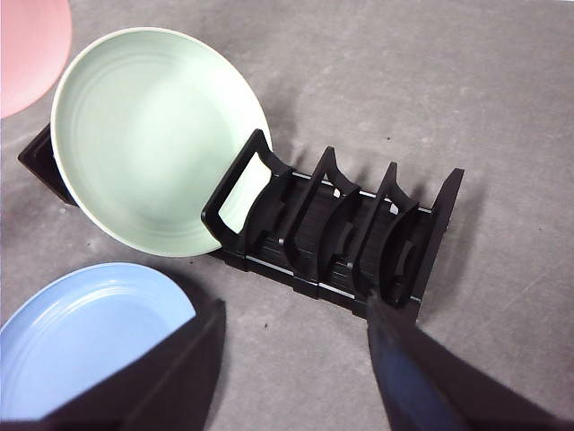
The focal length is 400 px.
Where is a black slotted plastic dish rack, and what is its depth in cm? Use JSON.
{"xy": [337, 241], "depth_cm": 37.0}
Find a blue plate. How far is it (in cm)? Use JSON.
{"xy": [100, 316], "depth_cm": 37.6}
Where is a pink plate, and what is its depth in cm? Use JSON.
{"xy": [37, 26], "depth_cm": 32.0}
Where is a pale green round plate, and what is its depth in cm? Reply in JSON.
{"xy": [154, 114], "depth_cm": 36.9}
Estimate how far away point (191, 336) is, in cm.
9.6
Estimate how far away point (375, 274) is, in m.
0.33
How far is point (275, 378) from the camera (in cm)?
32.9
